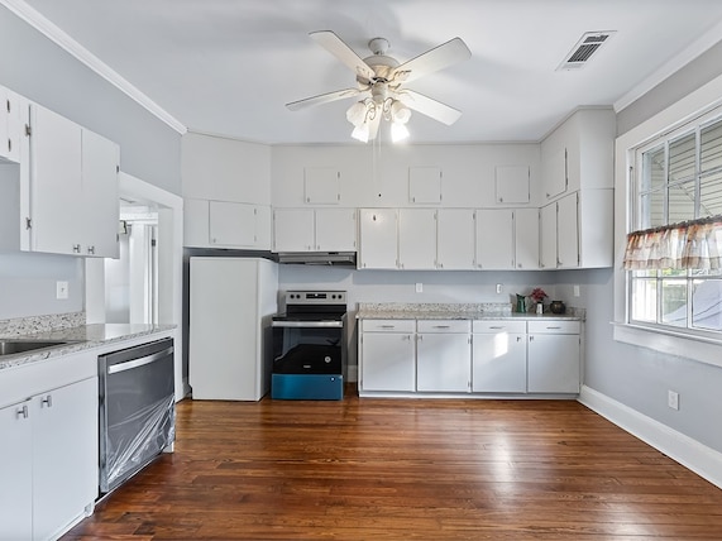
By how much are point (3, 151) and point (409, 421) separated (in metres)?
3.04

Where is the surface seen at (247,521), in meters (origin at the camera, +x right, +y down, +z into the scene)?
(-0.56, 1.25, 1.93)

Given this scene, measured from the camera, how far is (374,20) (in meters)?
2.15

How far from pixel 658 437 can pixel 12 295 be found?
411 centimetres

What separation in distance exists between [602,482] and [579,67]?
2.66 m

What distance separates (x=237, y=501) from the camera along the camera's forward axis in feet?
6.91

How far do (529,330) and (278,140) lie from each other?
319 cm

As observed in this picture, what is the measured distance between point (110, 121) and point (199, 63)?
82 centimetres

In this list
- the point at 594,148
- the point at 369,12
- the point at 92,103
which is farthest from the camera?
the point at 594,148

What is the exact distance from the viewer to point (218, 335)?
149 inches

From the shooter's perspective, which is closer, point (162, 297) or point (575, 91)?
point (575, 91)

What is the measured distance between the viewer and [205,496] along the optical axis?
2.16 metres

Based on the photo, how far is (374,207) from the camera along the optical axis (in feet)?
13.6

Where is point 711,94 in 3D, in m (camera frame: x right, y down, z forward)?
(2.07, -1.04, 2.20)

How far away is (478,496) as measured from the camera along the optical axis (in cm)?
210

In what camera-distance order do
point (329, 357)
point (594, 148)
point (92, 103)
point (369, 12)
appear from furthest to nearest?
point (329, 357)
point (594, 148)
point (92, 103)
point (369, 12)

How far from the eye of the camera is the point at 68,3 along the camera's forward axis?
211cm

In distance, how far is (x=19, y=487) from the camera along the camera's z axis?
1.58 m

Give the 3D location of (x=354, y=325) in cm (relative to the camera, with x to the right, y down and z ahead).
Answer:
(-7, 63, 445)

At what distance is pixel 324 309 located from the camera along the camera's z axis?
4.42 metres

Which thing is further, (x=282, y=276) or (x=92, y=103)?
(x=282, y=276)

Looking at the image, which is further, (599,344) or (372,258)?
(372,258)

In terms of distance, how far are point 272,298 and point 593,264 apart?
312cm
